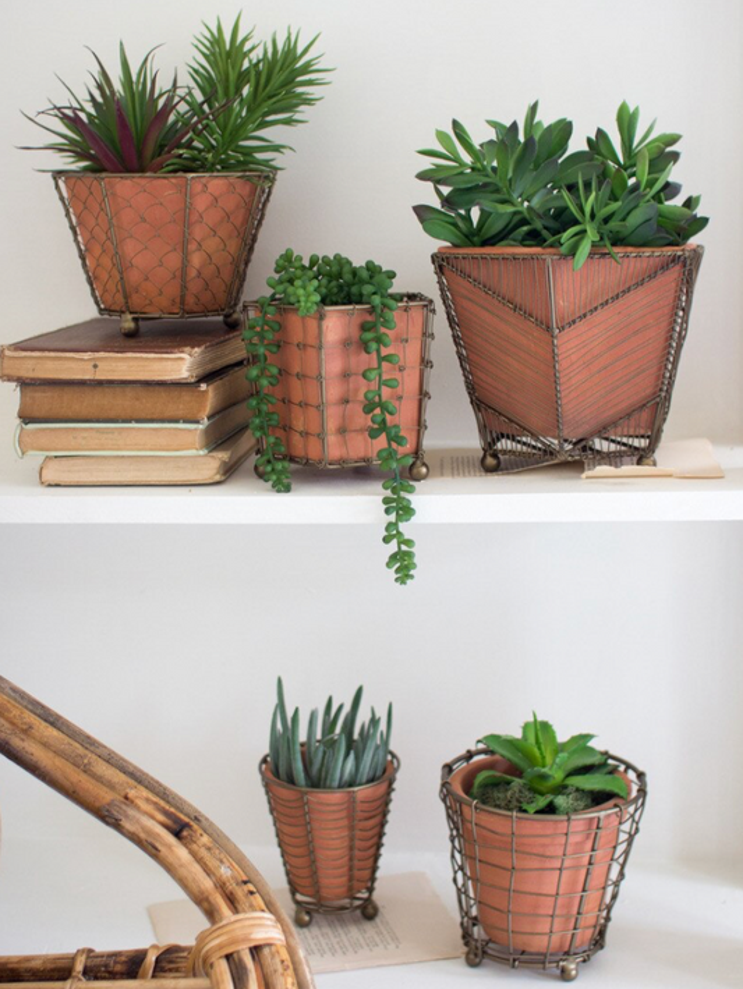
> For this image, determine the depth of the diamond pattern wire basket at pixel (566, 348).
around 1.28 metres
> The string of pearls plant at pixel (378, 375) and point (207, 757): which is further from the camera?
point (207, 757)
> Depth to the open book page on shelf at pixel (349, 933), please.
around 1.43 metres
> closer to camera: the brown leather book cover at pixel (133, 400) or point (101, 662)?
the brown leather book cover at pixel (133, 400)
> Which one's further back, the potted plant at pixel (563, 284) or point (0, 573)?
point (0, 573)
